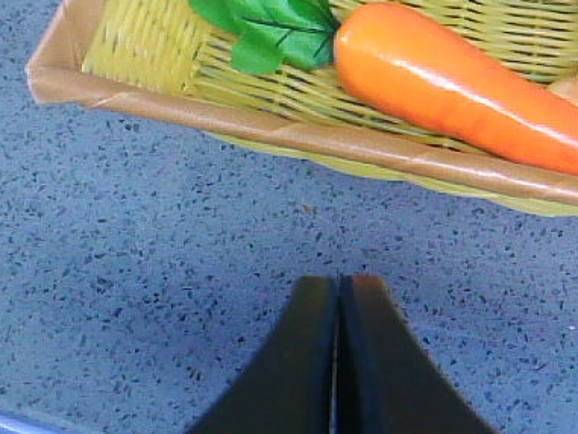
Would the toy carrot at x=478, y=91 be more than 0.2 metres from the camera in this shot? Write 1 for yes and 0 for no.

1

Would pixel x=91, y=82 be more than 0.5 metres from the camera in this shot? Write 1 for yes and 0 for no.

0

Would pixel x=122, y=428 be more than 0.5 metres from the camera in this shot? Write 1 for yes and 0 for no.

0

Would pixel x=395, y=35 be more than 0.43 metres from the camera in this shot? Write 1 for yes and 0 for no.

0

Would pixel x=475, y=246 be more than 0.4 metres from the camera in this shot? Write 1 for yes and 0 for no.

0

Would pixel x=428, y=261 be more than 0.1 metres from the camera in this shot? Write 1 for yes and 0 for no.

1

